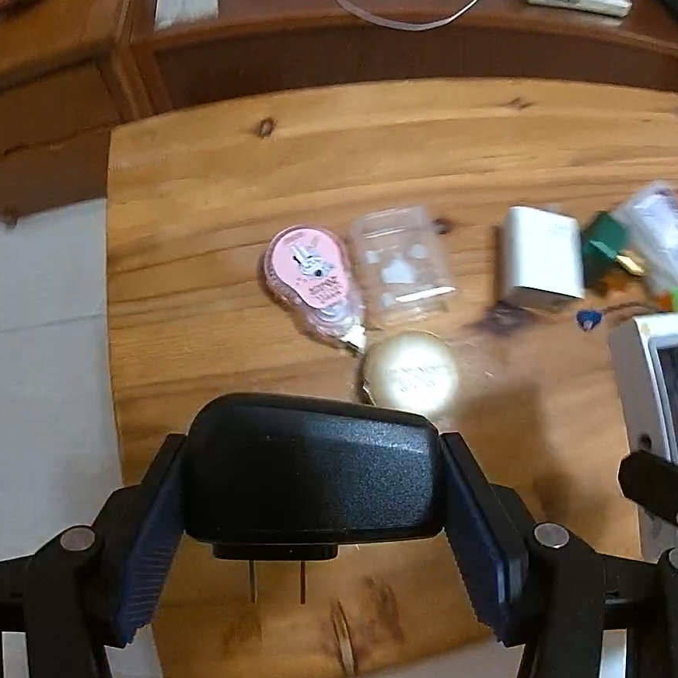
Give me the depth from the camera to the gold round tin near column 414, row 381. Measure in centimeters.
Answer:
23.7cm
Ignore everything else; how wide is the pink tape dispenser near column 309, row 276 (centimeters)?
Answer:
3.8cm
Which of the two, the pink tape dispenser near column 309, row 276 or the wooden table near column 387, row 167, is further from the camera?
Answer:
The wooden table
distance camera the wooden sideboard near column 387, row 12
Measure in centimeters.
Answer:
75.8cm
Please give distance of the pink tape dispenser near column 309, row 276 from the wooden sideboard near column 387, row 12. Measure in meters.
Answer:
0.766m
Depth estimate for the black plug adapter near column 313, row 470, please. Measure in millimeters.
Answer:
91mm
